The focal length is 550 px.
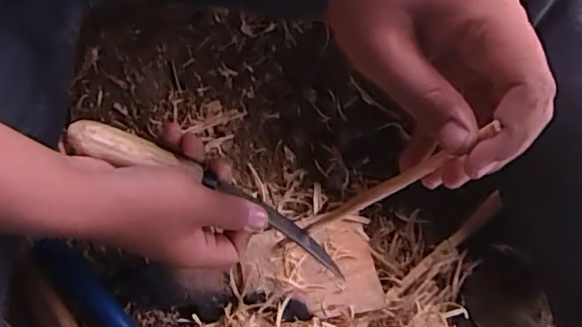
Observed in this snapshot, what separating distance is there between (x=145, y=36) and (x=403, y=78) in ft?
0.927

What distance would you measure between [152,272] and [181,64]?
0.605 ft

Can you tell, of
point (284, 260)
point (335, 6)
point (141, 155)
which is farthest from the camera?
point (284, 260)

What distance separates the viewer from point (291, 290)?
447mm

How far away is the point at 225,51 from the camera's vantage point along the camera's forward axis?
499 mm

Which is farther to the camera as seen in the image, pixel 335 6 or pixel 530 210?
pixel 530 210

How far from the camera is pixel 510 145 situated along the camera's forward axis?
259mm

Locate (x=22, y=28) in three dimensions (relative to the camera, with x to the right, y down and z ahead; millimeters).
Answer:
(-172, -87, 338)

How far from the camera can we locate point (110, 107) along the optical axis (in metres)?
0.465

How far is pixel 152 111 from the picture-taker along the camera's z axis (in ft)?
1.547

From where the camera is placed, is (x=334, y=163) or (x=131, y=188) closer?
(x=131, y=188)

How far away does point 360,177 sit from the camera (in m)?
0.500

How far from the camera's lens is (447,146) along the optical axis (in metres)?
0.277

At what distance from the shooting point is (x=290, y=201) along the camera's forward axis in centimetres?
48.3

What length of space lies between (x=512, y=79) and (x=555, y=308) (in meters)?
0.279

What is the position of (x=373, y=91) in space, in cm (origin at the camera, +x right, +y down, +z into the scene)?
(7.2, -6.5, 52.7)

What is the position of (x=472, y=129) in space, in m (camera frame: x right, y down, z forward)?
(0.080, -0.015, 0.265)

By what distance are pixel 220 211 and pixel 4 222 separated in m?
0.129

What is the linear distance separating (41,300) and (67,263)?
0.117 feet

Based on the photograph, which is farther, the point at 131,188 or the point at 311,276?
the point at 311,276

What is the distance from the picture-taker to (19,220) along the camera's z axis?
10.91 inches

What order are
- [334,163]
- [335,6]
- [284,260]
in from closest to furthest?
[335,6]
[284,260]
[334,163]

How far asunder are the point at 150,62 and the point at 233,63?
0.242 feet
